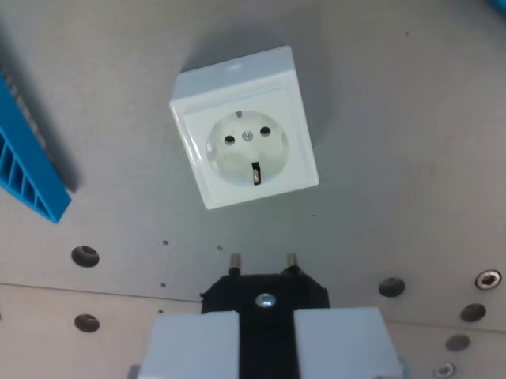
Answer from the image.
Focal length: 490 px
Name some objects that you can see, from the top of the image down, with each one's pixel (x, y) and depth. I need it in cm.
- white power socket: [241, 122], 24.1 cm
- metal screw: [247, 135], 24.7 cm
- blue plastic part: [27, 173], 25.9 cm
- metal screw: [488, 279], 33.5 cm

